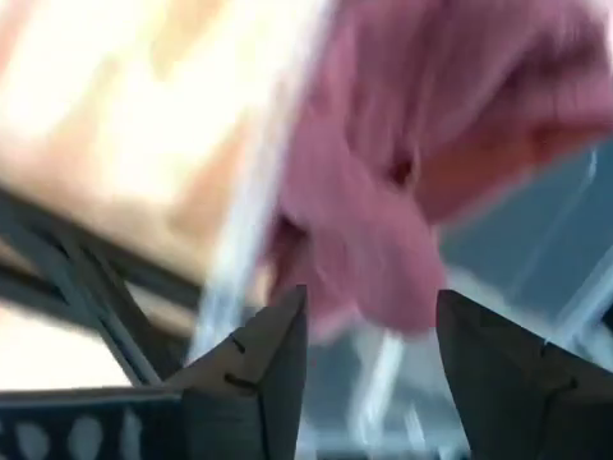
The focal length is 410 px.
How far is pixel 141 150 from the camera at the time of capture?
0.904ft

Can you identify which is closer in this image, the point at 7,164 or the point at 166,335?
the point at 7,164

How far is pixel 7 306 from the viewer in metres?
0.322

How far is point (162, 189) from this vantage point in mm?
292

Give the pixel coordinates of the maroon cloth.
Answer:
(441, 142)

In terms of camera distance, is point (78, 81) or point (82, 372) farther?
point (82, 372)

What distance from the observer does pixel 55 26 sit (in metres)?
0.233

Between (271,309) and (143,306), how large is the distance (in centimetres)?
26.3

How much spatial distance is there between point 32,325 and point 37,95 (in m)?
0.182

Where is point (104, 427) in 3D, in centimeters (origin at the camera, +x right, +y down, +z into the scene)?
(-1.8, 1.7, 3.7)

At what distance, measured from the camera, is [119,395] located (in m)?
0.037

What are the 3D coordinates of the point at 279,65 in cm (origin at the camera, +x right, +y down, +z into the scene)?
(-1.7, -10.3, 26.2)

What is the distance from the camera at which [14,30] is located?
0.760 ft

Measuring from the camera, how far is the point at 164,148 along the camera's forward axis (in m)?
0.278

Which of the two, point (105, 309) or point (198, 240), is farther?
point (198, 240)

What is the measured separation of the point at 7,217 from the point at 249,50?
17.6cm

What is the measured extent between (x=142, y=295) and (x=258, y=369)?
274mm

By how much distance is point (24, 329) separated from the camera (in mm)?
334
